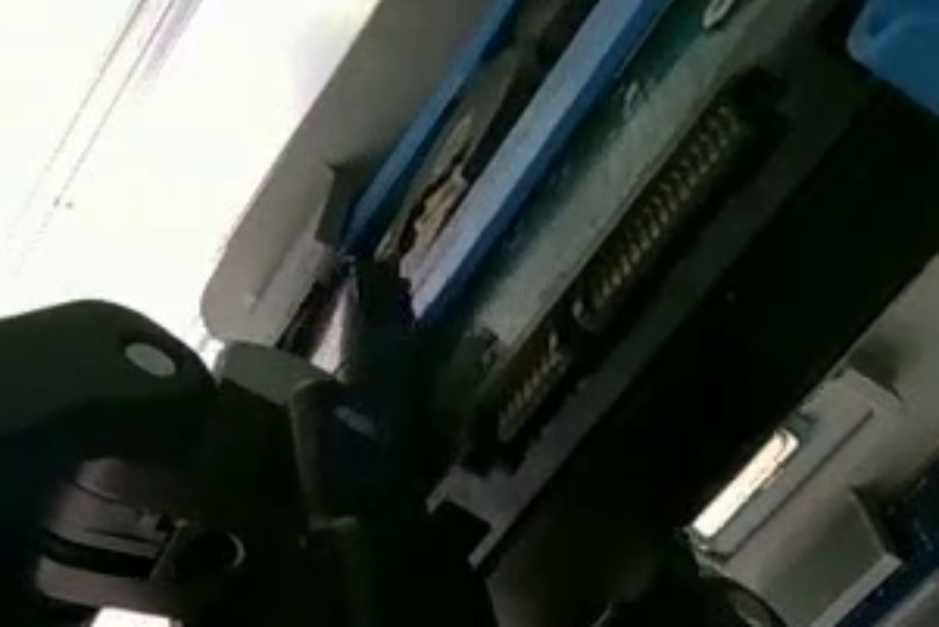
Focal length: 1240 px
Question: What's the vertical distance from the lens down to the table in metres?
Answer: 0.253 meters

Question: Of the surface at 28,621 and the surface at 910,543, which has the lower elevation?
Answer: The surface at 910,543

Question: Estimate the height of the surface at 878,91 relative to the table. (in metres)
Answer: 0.159 meters

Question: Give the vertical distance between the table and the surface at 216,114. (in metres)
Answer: 0.000 meters

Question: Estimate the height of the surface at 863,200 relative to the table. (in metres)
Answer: 0.160 meters

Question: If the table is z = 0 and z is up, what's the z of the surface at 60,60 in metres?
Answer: 0.000 meters

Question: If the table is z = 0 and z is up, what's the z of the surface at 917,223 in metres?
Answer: 0.160 meters

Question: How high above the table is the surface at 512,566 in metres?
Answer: 0.159 meters

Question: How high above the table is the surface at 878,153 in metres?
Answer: 0.160 meters

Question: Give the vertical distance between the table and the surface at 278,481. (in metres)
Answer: 0.158 meters

